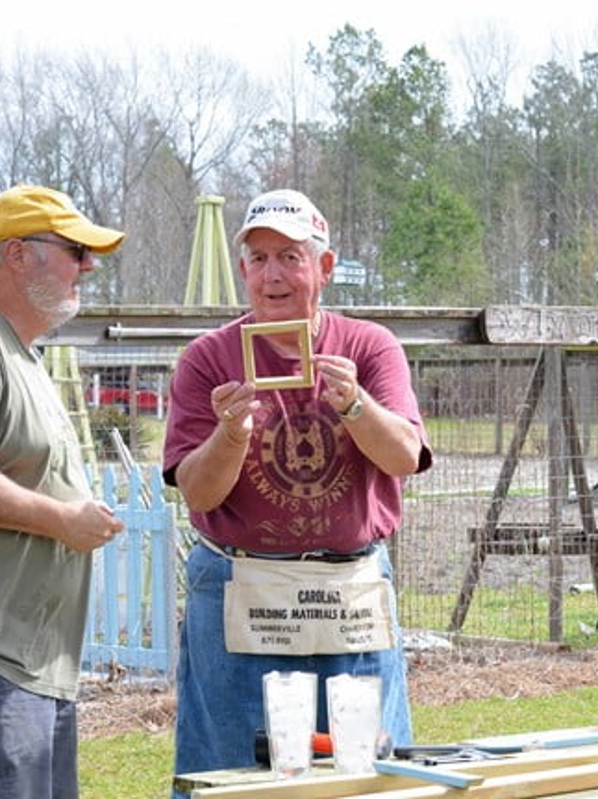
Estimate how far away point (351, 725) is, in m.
3.152
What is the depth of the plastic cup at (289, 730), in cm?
312.7
